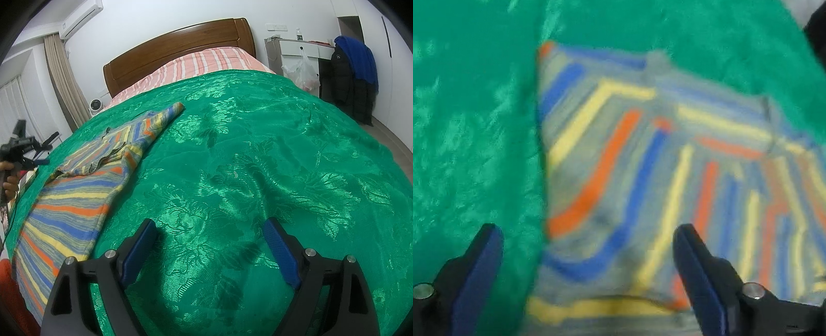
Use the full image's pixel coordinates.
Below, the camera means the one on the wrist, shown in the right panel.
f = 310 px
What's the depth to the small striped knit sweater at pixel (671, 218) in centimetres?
19.8 cm

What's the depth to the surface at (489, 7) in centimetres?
20.3 cm

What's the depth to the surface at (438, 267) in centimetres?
12.3 cm

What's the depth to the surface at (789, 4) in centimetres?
130.3 cm

